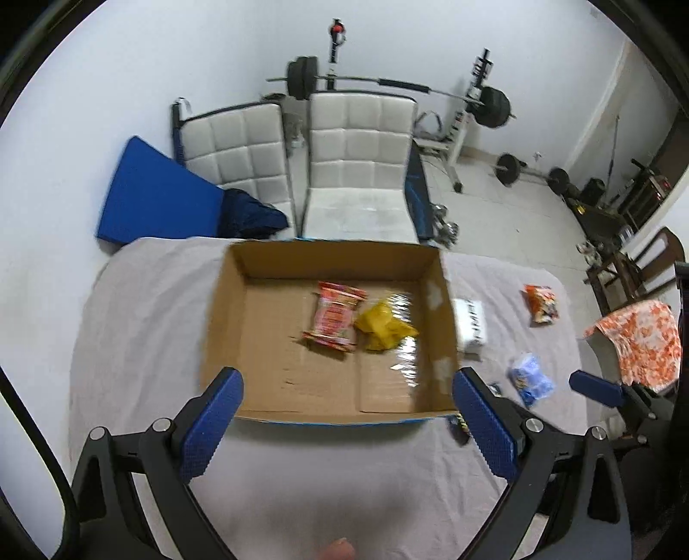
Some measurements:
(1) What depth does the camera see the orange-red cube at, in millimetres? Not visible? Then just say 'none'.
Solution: none
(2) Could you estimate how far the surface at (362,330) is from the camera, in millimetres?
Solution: It's roughly 436 mm from the lens.
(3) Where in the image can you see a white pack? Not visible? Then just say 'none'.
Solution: (471,323)
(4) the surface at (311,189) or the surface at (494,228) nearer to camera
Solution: Going with the surface at (311,189).
